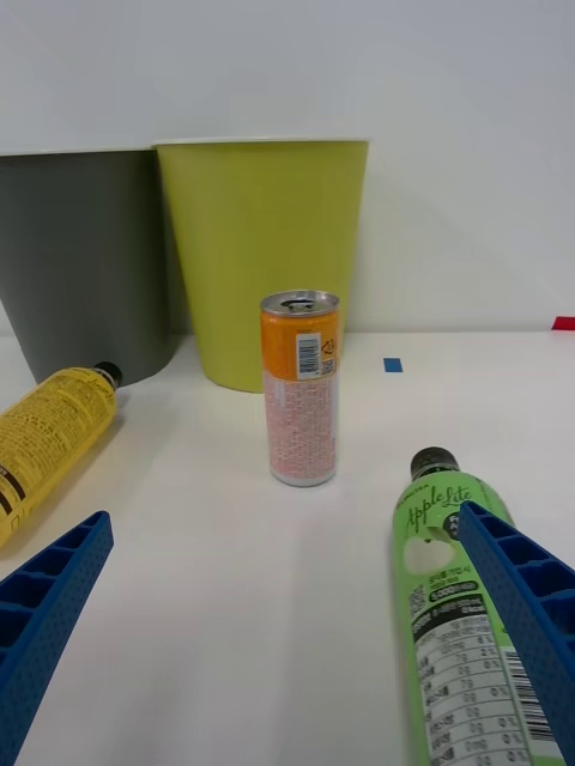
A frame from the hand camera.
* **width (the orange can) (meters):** 0.049
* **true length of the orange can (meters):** 0.138
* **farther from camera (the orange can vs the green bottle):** orange can
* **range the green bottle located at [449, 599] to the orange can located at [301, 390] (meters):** 0.153
